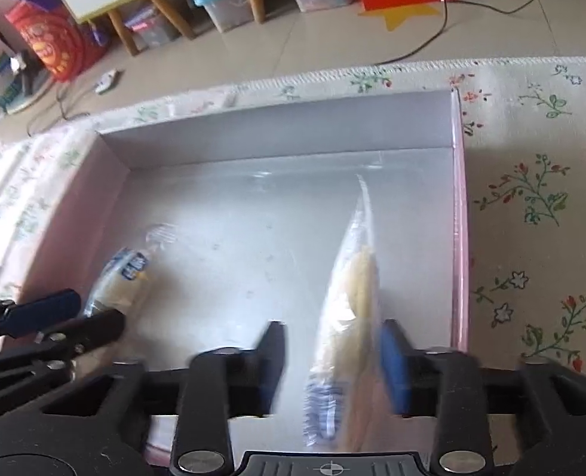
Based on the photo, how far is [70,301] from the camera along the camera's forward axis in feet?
0.813

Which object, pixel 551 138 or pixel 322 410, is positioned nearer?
pixel 322 410

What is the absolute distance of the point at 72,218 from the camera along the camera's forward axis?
0.920ft

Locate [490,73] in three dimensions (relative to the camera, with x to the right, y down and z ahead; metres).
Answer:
(0.132, -0.112, 0.267)

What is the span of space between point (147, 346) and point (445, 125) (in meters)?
0.210

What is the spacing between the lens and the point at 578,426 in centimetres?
5.7

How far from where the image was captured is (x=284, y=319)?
22.6 cm

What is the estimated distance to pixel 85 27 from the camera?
126.0cm

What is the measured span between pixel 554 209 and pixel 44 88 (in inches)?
66.38

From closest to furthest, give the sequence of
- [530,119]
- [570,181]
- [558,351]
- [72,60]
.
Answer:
1. [558,351]
2. [570,181]
3. [530,119]
4. [72,60]

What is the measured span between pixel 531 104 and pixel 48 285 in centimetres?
32.9

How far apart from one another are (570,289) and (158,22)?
4.089ft

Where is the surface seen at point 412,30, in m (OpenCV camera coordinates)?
(0.244, -0.436, 0.839)

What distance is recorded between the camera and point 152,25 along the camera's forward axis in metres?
1.132

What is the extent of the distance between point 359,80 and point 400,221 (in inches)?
4.99

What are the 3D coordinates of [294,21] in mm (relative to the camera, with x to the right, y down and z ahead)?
(-5, -536, 1016)

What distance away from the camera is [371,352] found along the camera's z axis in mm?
131

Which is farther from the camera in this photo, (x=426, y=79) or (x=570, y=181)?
(x=426, y=79)

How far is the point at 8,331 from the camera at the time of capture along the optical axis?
8.21 inches

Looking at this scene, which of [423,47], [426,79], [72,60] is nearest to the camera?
[426,79]

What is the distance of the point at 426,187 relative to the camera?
0.236 meters

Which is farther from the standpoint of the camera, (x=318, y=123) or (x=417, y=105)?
(x=318, y=123)

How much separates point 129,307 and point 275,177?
11.9 centimetres
